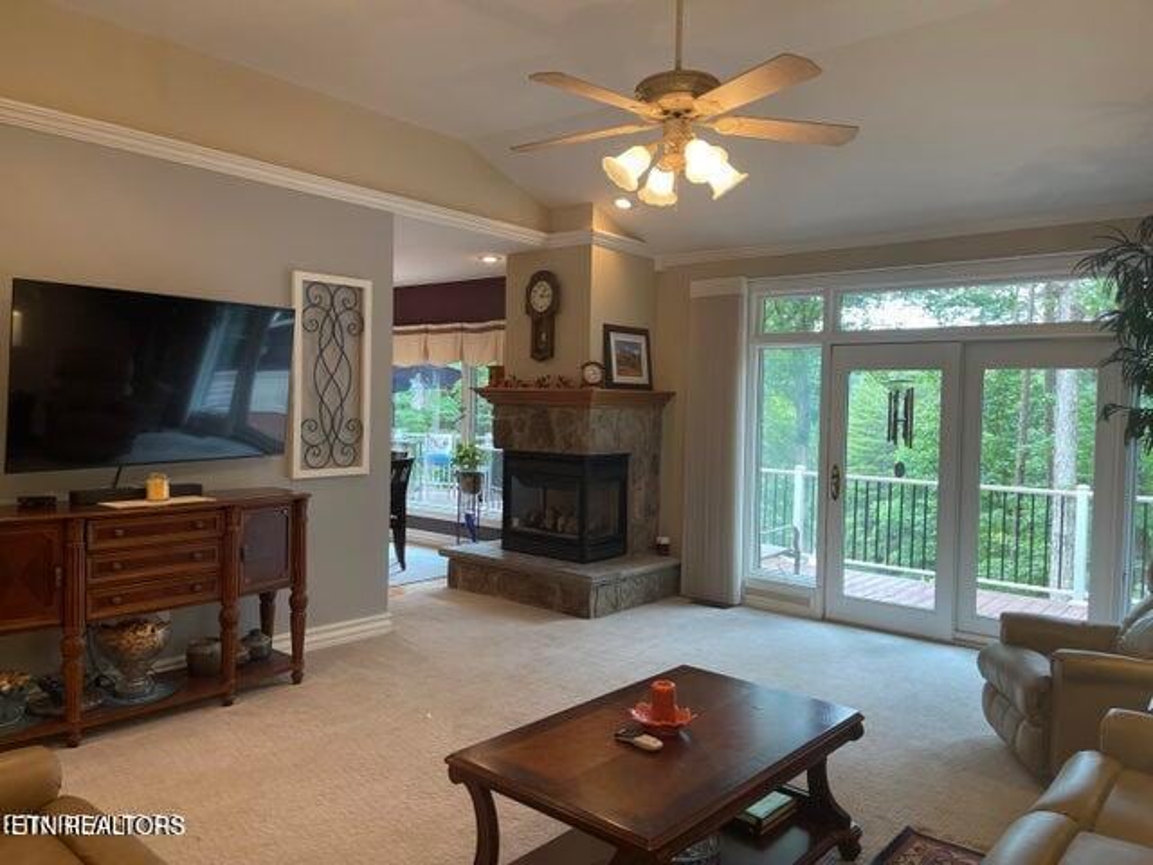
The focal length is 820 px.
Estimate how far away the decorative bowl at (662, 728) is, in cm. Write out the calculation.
Endpoints: (627, 711), (695, 717)
Actual size ≈ 20.3 cm
Size in the image = √((695 − 627)² + (717 − 711)²) = 68 px
Depth = focal length × actual size / size in the image = 820 × 20.3 / 68 = 244.8 cm
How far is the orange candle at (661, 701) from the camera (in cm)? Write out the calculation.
Endpoints: (662, 679), (662, 722)
Actual size ≈ 13.2 cm
Size in the image = 722 − 679 = 43 px
Depth = focal length × actual size / size in the image = 820 × 13.2 / 43 = 251.7 cm
